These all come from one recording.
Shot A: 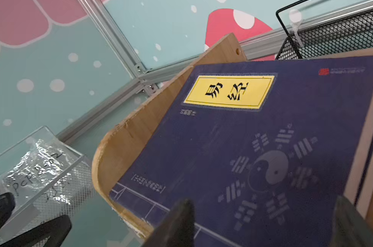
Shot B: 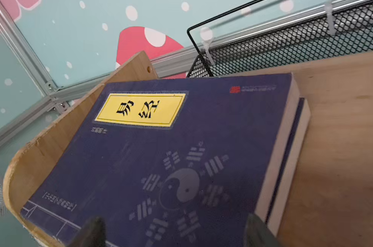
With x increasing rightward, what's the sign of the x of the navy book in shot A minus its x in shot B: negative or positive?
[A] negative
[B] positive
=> B
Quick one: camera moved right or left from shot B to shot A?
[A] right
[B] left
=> B
